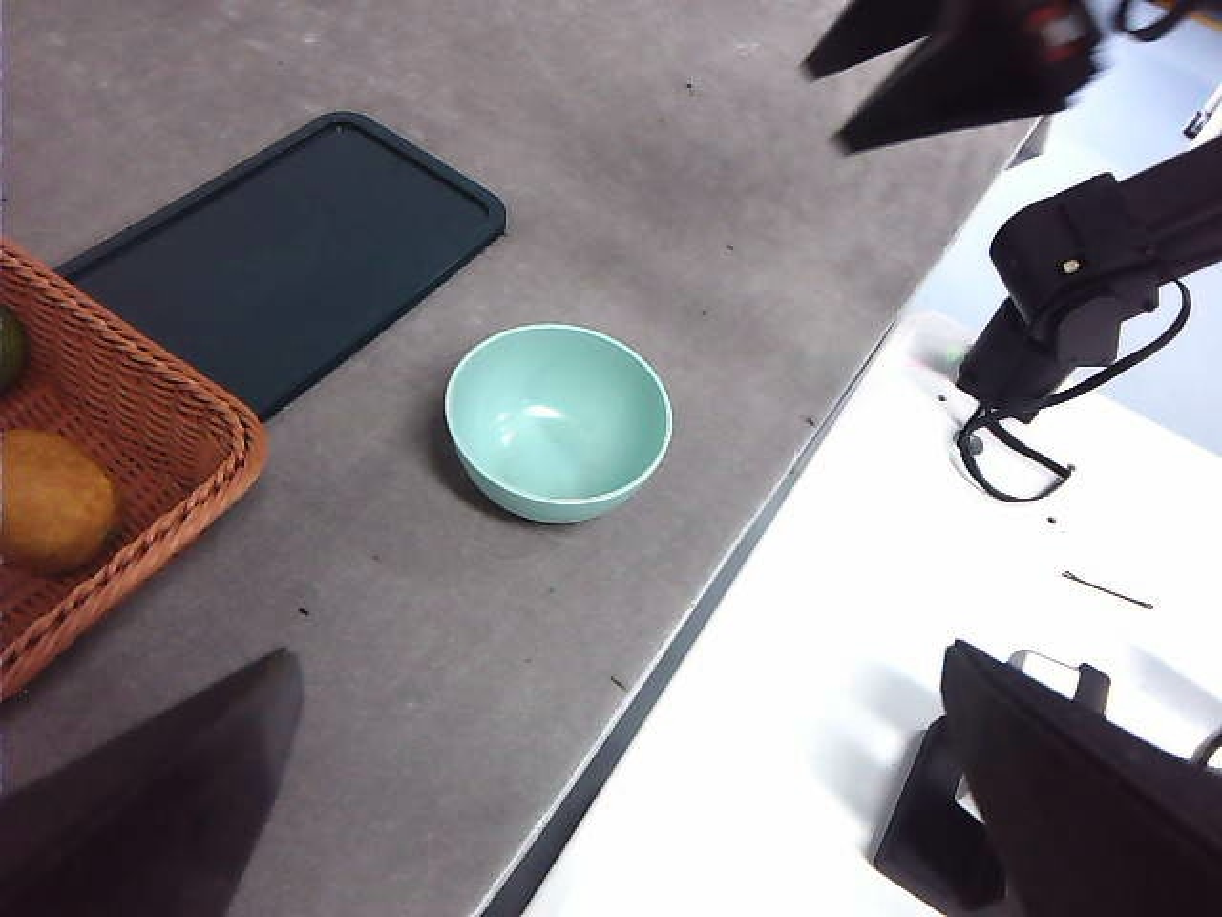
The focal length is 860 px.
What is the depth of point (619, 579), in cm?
46.5
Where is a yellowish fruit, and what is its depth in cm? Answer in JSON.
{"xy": [10, 350], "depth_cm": 43.2}
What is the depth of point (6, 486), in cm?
37.6
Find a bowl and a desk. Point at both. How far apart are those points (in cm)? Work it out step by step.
Bowl: pixel (558, 419), depth ≈ 51.4 cm
Desk: pixel (724, 230), depth ≈ 64.5 cm
Offset across the image ≈ 18.6 cm
Depth offset = 64.5 − 51.4 = 13.1 cm
Total distance = √(offset across the image² + depth offset²) = √(18.6² + 13.1²) = 22.8 cm
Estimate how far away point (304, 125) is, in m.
0.629
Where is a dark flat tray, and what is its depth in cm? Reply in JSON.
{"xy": [285, 253], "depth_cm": 55.3}
